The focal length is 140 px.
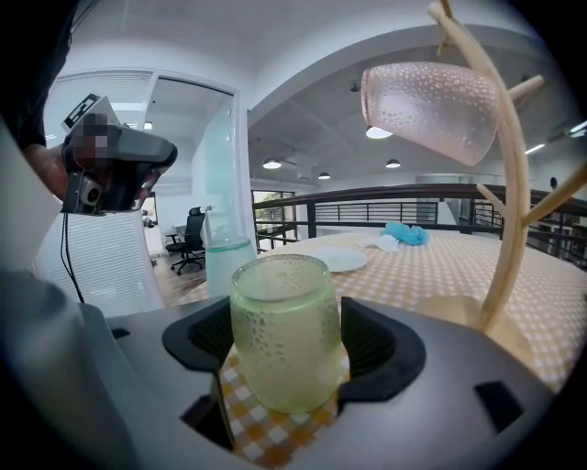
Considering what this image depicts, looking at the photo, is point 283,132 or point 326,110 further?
point 283,132

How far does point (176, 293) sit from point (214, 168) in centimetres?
174.4

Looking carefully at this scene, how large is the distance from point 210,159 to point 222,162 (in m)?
0.472

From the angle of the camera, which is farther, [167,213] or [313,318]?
[167,213]

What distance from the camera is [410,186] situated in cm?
62.7

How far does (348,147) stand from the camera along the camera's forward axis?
5021mm

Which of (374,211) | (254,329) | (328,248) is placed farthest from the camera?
(374,211)

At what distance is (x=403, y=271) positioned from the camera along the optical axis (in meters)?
0.218

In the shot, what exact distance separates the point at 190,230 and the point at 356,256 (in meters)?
2.953

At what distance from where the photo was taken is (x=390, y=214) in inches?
210.04

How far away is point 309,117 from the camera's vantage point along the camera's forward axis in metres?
3.253

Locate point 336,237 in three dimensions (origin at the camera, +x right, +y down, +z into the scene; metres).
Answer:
(0.183, 0.025, 0.544)

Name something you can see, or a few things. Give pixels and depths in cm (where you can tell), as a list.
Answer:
- pink cup (431,95)
- pale green cup (284,335): 6.3 cm
- wooden mug tree (510,229)
- blue-green cup (227,267): 13.8 cm

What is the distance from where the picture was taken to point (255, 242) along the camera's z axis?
1585mm

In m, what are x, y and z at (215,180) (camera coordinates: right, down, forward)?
(-1.044, -0.700, 1.715)

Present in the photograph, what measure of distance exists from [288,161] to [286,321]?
4.991 meters

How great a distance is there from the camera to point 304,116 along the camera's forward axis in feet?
10.424

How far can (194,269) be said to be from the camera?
7.163ft
